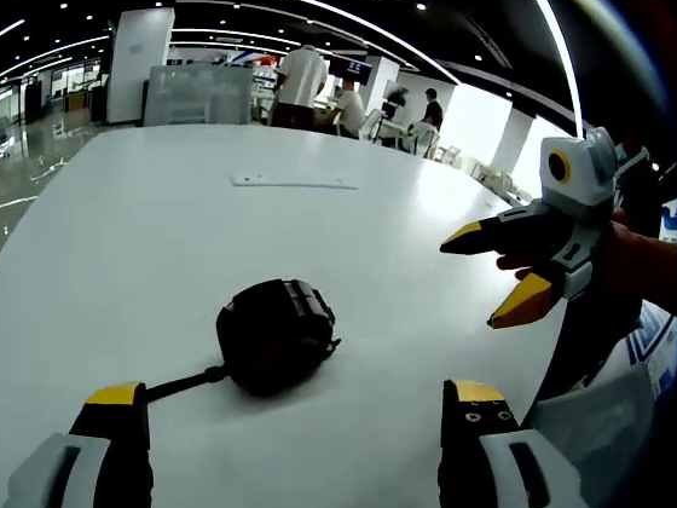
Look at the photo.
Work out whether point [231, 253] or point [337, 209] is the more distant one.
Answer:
point [337, 209]
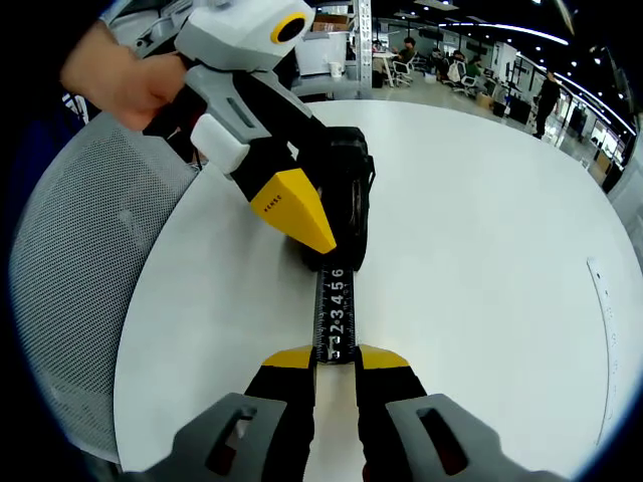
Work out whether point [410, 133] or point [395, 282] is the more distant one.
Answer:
point [410, 133]
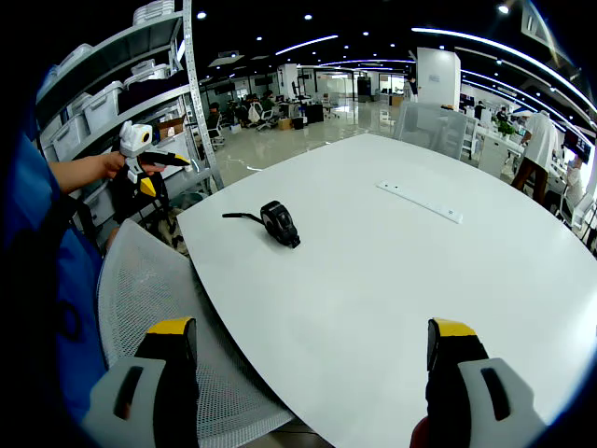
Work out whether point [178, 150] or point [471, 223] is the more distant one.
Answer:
point [178, 150]
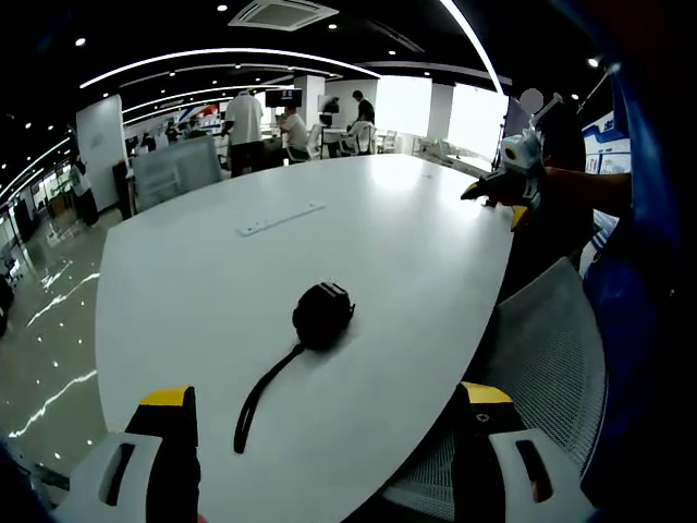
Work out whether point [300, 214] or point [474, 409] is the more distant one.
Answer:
point [300, 214]
